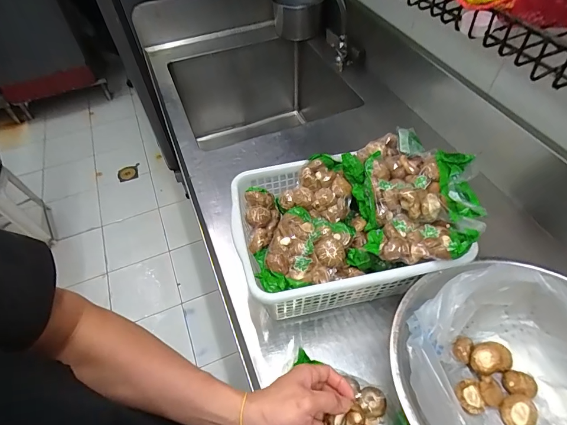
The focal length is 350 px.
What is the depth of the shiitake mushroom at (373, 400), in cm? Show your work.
Endpoints: (371, 385), (371, 417)
True span ≈ 4.8 cm
Span in the image = 417 - 385 = 32 px
Distance = focal length × true span / span in the image = 350 × 4.8 / 32 = 52.5 cm
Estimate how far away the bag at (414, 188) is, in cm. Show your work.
Endpoints: (353, 196), (477, 197)
True span ≈ 21.1 cm
Span in the image = √((477 - 353)² + (197 - 196)²) = 124 px
Distance = focal length × true span / span in the image = 350 × 21.1 / 124 = 59.6 cm
